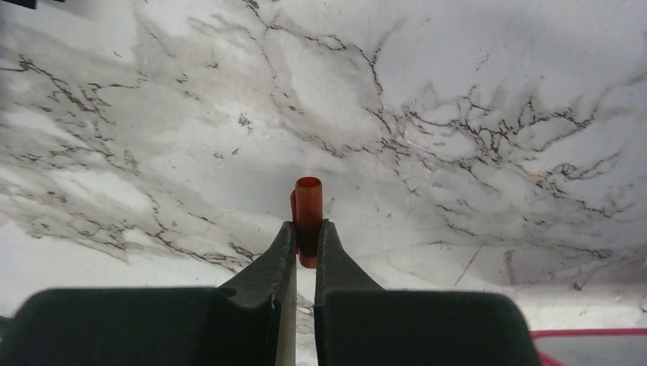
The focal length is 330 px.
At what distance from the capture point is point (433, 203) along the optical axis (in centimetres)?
15.5

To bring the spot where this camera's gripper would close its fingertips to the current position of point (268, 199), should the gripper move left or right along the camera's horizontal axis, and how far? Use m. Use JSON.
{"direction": "left", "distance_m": 0.020}

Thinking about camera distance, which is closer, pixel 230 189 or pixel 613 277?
pixel 230 189

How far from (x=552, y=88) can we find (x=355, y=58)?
8.0 centimetres

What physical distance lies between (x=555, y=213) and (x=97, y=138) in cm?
21.2

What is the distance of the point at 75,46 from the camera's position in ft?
0.397

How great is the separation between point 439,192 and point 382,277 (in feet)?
0.187

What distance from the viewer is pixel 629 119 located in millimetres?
136

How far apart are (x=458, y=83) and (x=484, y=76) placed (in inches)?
0.40

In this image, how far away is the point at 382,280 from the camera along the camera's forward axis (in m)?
0.179

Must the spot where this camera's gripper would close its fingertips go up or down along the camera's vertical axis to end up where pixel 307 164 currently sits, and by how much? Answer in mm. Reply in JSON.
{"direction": "up", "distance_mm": 29}

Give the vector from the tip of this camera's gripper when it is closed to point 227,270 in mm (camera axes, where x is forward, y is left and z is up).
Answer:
(26, 45, -25)

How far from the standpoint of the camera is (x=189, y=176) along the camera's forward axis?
0.484 feet

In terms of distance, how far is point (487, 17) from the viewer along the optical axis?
0.117m

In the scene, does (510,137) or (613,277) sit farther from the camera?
(613,277)

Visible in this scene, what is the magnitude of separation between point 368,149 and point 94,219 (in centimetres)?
13.6

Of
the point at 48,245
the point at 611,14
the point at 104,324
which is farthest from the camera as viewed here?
the point at 48,245

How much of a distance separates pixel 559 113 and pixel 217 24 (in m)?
0.139

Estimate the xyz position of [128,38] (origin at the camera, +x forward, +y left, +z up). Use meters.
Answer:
(0.120, 0.072, 0.054)

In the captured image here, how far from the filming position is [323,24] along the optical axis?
4.64 inches

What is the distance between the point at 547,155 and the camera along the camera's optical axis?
144 mm

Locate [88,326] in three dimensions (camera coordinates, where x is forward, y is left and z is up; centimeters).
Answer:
(3.1, 2.3, -1.3)

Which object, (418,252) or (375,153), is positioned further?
(418,252)

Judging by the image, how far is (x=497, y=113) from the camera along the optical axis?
0.134 m

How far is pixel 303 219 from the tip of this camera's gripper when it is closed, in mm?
15

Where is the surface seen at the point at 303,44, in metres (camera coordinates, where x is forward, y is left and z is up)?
(0.121, 0.009, 0.052)

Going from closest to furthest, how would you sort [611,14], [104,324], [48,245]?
[104,324]
[611,14]
[48,245]
